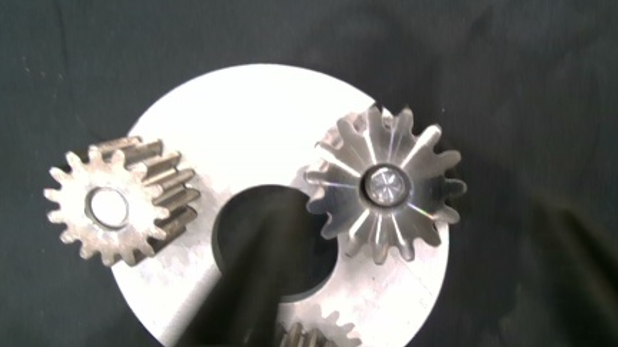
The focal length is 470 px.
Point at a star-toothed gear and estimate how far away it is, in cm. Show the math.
Pixel: (122, 196)
Edges: (50, 219), (188, 187)
Size in pixels = √((188 − 50)² + (219 − 187)²) = 142 px
Physical size ≈ 4.8 cm
Distance = focal length × physical size / size in pixels = 470 × 4.8 / 142 = 15.9 cm
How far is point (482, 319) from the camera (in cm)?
19.9
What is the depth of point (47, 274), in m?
0.197
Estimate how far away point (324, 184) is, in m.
0.143
